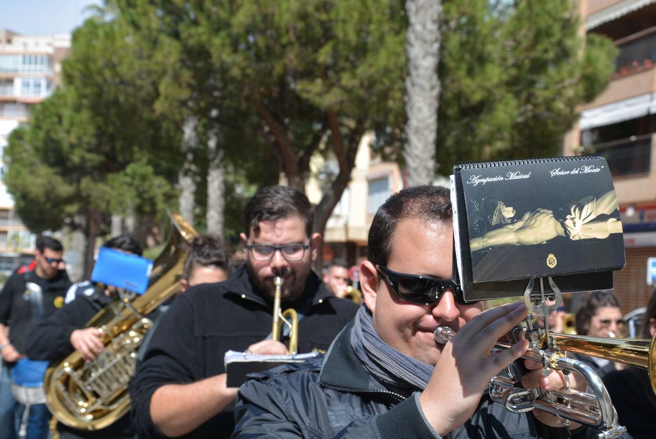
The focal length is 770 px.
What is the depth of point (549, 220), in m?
1.48
